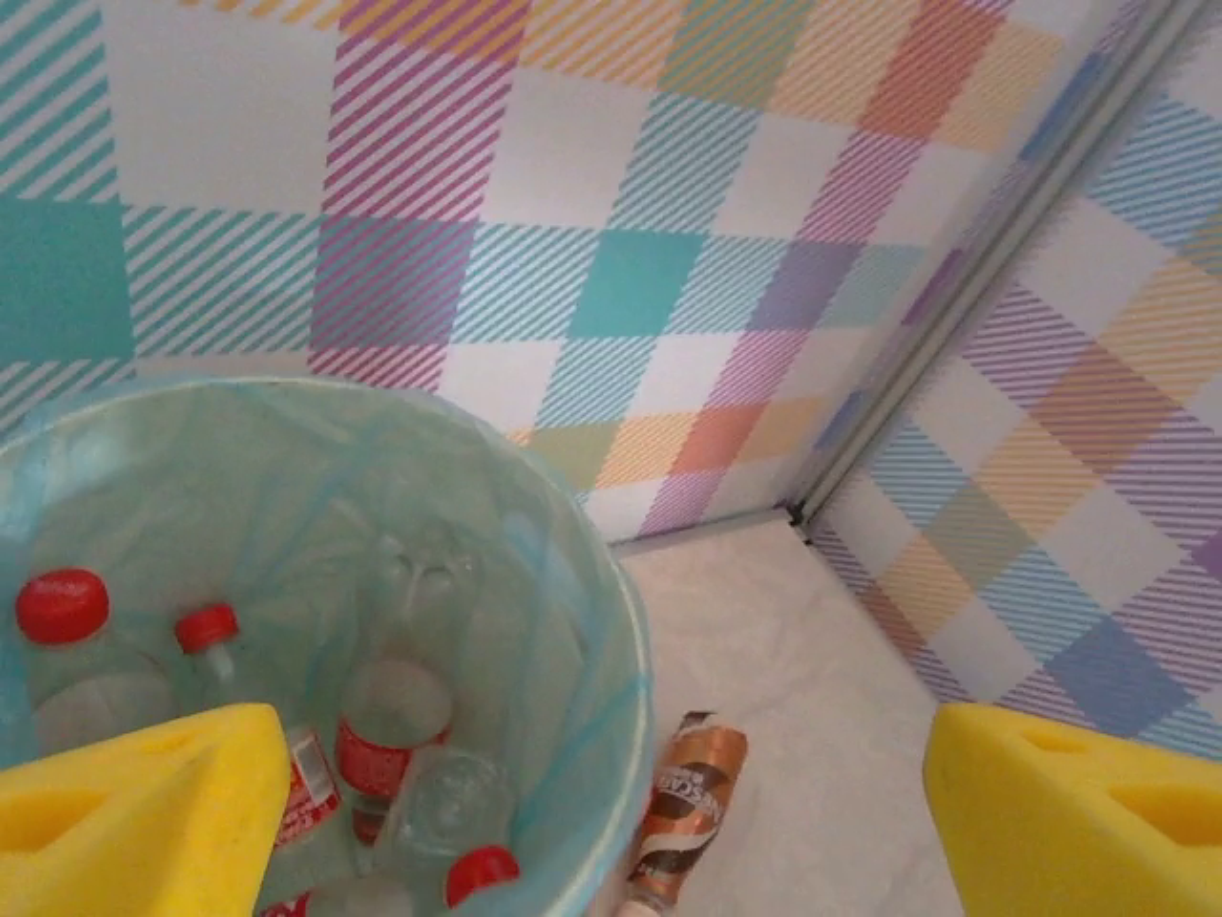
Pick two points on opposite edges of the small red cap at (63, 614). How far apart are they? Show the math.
True span ≈ 3.0 cm
Edges: (55, 570), (69, 643)
Span in the image = √((69 − 55)² + (643 − 570)²) = 74 px
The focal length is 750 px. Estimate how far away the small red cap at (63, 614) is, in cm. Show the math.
Depth = focal length × true span / span in the image = 750 × 3.0 / 74 = 30.4 cm
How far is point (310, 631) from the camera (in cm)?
45.3
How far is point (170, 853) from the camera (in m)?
0.070
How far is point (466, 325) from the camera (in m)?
0.480
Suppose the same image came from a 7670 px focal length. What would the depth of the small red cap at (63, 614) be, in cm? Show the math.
Depth = focal length × true span / span in the image = 7670 × 3.0 / 74 = 310.9 cm
